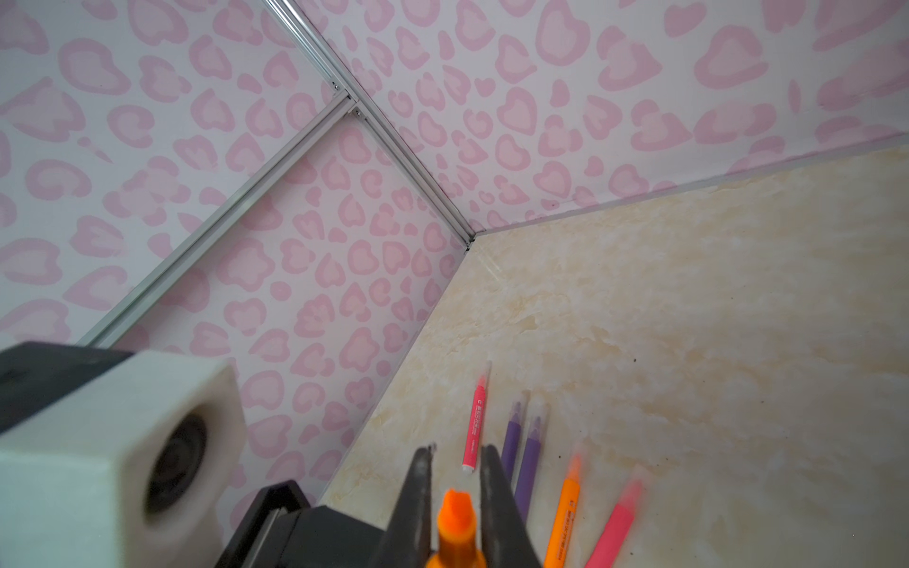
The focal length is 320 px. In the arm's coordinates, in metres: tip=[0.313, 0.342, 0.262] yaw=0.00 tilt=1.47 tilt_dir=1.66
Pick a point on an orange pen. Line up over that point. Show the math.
Orange pen: at (457, 523)
Spot straight below the gripper: (448, 467)
Offset right in the image ≈ 0.015 m
Offset up in the image ≈ -0.021 m
Image right, in the arm's axes = (cos(yaw), sin(yaw)) = (cos(0.00), sin(0.00)) = (1.000, 0.000)
Image up, in the arm's axes = (-sin(yaw), cos(yaw)) = (0.000, 1.000)
Move = offset right × image right + offset up × image up = 0.015 × (1.000, 0.000) + (-0.021) × (0.000, 1.000) = (0.015, -0.021) m
New position = tip + move = (0.313, 0.342) + (0.015, -0.021) = (0.328, 0.321) m
Length of the move = √(0.015² + (-0.021)²) = 0.026 m
Lined up before the move (within 0.02 m)? 0.026 ≥ 0.02, so no
